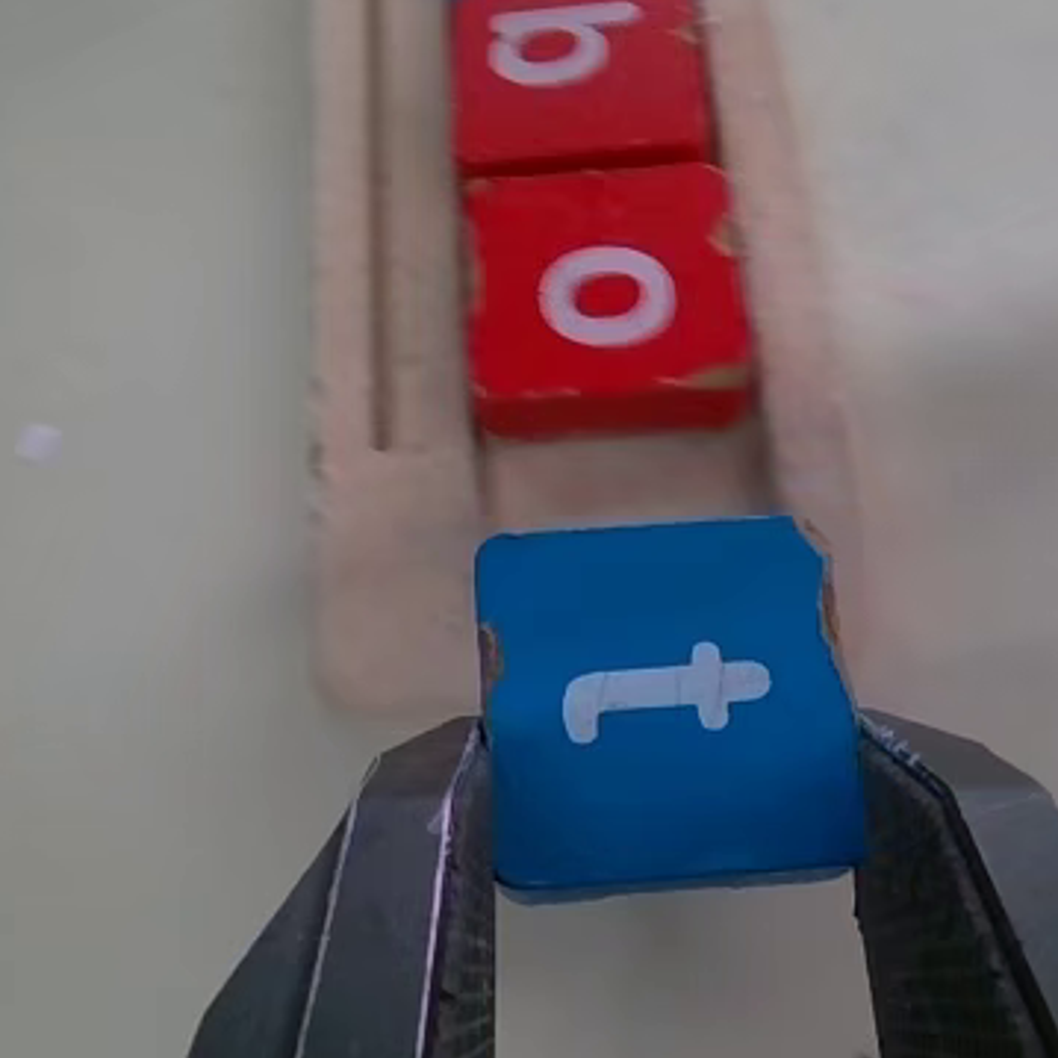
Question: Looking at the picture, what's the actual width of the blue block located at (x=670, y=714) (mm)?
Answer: 30 millimetres

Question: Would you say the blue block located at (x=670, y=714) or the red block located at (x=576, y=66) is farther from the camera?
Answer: The red block is farther.

